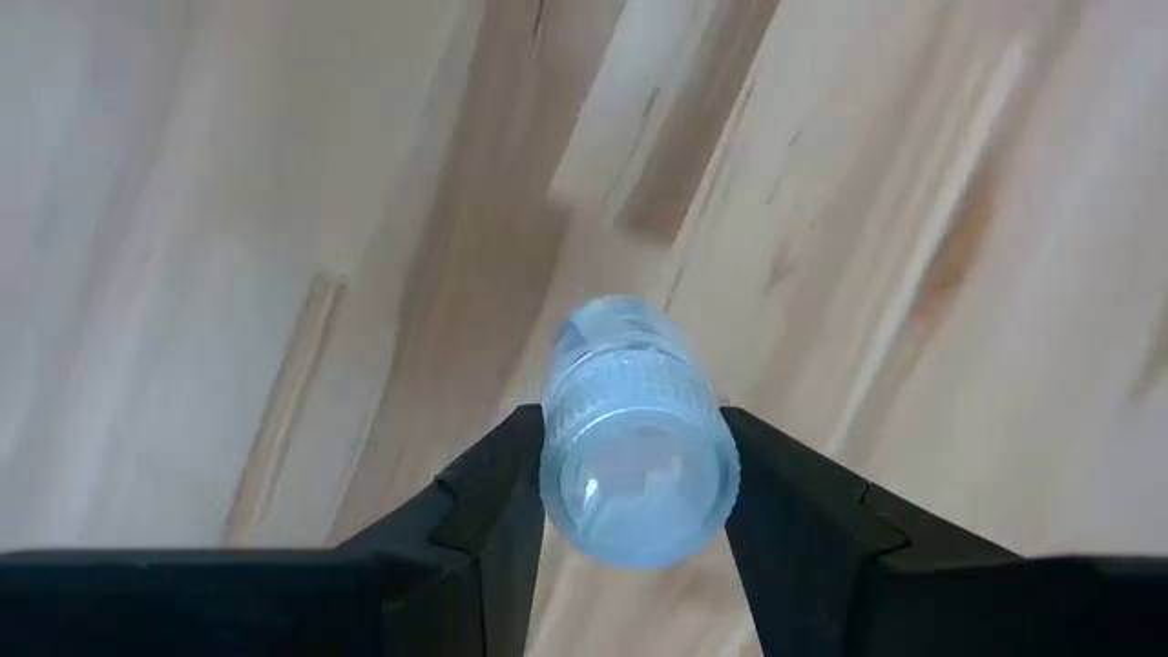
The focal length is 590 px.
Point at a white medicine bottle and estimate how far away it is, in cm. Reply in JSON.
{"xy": [636, 429], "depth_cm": 8.7}
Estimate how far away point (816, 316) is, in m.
0.207
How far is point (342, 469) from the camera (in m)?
0.194
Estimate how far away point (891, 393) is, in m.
0.217
